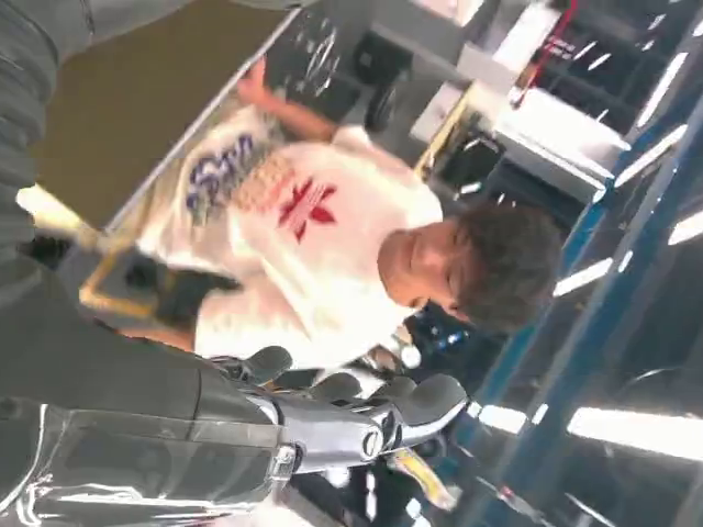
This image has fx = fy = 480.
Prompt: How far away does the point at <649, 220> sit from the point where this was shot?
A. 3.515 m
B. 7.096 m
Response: A

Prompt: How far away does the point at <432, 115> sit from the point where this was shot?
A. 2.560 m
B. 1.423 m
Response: A

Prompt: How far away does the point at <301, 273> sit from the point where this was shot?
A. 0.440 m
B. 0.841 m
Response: B

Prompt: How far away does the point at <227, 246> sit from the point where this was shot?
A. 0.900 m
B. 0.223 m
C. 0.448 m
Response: A

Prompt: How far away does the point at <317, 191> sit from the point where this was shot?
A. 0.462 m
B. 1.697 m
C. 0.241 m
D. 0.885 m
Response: D

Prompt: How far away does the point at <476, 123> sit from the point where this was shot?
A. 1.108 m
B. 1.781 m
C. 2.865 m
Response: C

